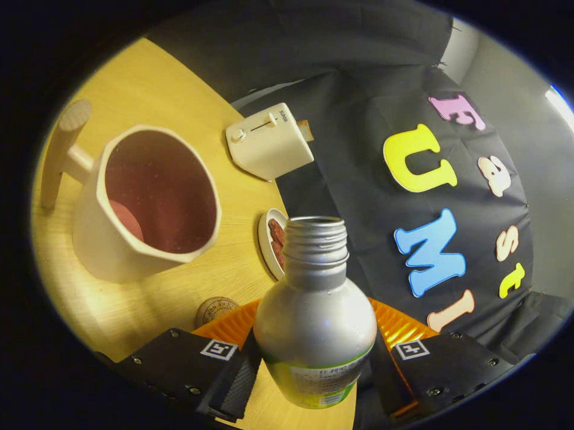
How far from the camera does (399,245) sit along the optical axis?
62.1 centimetres

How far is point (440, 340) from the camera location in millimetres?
50

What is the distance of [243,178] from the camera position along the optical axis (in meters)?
0.440

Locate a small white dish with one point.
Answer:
(266, 236)

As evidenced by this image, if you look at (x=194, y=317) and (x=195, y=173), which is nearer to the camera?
(x=195, y=173)

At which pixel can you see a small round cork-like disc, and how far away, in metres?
(216, 310), 0.174 metres

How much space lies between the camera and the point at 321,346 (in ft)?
0.220

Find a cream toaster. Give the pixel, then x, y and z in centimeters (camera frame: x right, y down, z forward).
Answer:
[269, 143], at (-4.0, -16.9, 38.1)

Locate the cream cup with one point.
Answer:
(135, 206)

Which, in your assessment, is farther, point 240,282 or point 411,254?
point 411,254

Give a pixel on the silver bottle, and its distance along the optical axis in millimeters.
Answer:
(314, 310), 76 millimeters

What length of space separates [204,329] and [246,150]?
383 millimetres

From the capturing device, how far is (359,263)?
2.135 feet

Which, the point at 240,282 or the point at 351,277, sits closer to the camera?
the point at 240,282

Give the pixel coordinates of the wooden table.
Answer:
(165, 83)

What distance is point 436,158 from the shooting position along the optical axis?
601mm

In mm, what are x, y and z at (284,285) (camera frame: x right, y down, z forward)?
(-2, 39, 91)

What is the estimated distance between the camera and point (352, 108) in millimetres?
700

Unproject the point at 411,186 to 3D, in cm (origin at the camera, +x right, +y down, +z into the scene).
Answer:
(46.3, -13.2, 62.4)

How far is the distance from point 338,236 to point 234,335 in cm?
8.2

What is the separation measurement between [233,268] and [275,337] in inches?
7.23

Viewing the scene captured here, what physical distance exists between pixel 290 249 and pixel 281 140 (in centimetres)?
34.8

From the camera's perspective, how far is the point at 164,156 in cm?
10.4
